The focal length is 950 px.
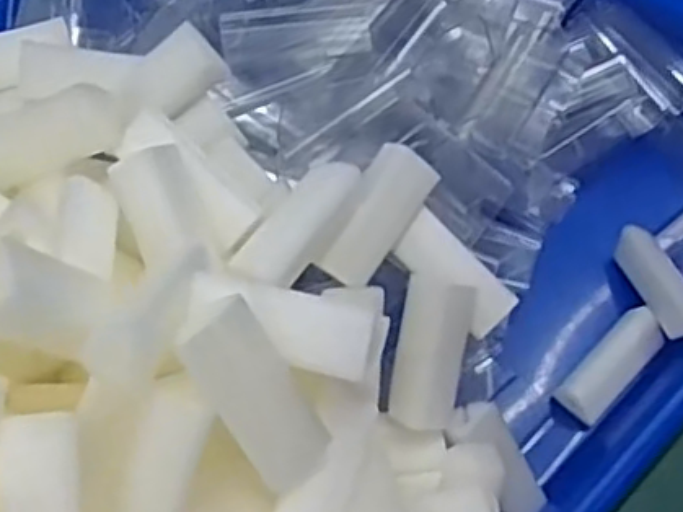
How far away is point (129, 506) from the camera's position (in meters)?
0.23

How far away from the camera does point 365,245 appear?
29.3 centimetres

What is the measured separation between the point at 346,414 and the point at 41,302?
0.276 feet

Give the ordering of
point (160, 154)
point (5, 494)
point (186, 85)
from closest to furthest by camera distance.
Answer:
point (5, 494), point (160, 154), point (186, 85)

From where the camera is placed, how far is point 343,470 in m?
0.24

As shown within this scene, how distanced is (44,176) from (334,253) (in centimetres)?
8.9

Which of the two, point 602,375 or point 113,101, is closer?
point 113,101

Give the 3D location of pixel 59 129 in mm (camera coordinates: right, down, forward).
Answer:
(-83, -37, 277)

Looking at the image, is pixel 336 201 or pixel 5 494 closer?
pixel 5 494

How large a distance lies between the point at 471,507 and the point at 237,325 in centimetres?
9.1

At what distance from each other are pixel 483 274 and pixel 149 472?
12.4 cm

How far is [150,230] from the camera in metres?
0.26

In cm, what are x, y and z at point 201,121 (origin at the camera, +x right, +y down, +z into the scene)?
(-4.3, -4.2, 29.3)

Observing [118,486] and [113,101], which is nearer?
[118,486]

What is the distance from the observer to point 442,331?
0.29 metres

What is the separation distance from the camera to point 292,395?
22.7 centimetres

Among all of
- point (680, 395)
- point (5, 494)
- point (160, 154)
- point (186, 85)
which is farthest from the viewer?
point (680, 395)

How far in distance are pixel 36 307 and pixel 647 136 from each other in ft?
0.91

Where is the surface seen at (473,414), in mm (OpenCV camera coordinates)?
(43, 51, 305)

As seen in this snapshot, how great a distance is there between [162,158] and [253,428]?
83 millimetres

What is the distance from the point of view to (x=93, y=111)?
0.28m

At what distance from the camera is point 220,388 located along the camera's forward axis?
218 mm

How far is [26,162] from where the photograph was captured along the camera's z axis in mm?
279
